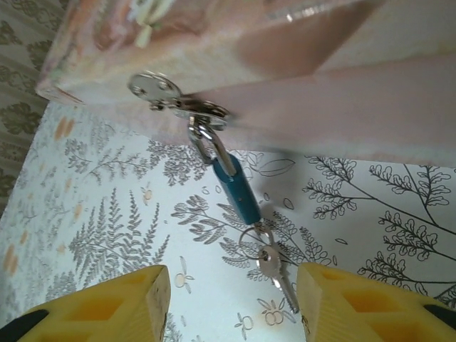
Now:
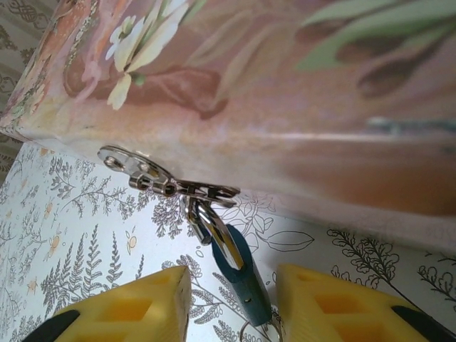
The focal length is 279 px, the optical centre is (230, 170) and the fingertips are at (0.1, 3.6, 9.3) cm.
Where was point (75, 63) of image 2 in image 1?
[103, 28]
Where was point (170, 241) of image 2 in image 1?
[180, 187]
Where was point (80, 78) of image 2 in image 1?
[109, 37]
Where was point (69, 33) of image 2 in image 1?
[92, 8]
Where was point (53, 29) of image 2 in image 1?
[76, 6]
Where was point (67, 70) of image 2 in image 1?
[97, 35]
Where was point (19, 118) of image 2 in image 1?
[59, 78]
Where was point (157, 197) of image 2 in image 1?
[166, 155]
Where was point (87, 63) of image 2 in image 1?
[113, 26]
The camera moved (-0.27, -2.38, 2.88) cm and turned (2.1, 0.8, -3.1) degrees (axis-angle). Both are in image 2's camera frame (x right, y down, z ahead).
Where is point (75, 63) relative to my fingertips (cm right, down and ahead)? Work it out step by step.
Match in image 1: (103, 28)
Lens distortion: small
With the camera's turn undone = (103, 28) rotated by (-2.1, -0.8, 3.1) degrees = (108, 33)
Shift in x = 108 - 75 = 33 px
Pixels from centre = 108 - 230 = -122 px
Depth = (focal length · move right - pixels from centre · move ahead) / shift = (279 · (-0.27) - (-122) · 2.88) / 33 = (-75.33 - (-351.36)) / 33 = 276.03 / 33 = 8.4 cm
Right of the camera = (x - centre x) · depth / focal length = (75 - 230) · 8.4 / 279 = -4.7 cm
Down from the camera = (y - centre y) · depth / focal length = (63 - 170) · 8.4 / 279 = -3.2 cm
Offset = (right, down, depth) - fingertips = (-4.7, -3.2, 8.4) - (0.1, 3.6, 9.3) = (-4.8, -6.8, -0.9) cm
Between the fingers? no
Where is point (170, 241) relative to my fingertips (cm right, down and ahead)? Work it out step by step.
Match in image 1: (180, 187)
Lens distortion: small
With the camera's turn undone = (180, 187) rotated by (-2.1, -0.8, 3.1) degrees = (175, 194)
Shift in y = 194 - 241 = -47 px
Pixels from centre = 194 - 170 = 24 px
Depth = (focal length · move down - pixels from centre · move ahead) / shift = (279 · (-2.38) - 24 · 2.88) / (-47) = (-664.02 - 69.12) / (-47) = -733.14 / (-47) = 15.6 cm
Right of the camera = (x - centre x) · depth / focal length = (170 - 230) · 15.6 / 279 = -3.4 cm
Down from the camera = (y - centre y) · depth / focal length = (241 - 170) · 15.6 / 279 = 4.0 cm
Offset = (right, down, depth) - fingertips = (-3.4, 4.0, 15.6) - (0.1, 3.6, 9.3) = (-3.5, 0.4, 6.3) cm
Between the fingers? no
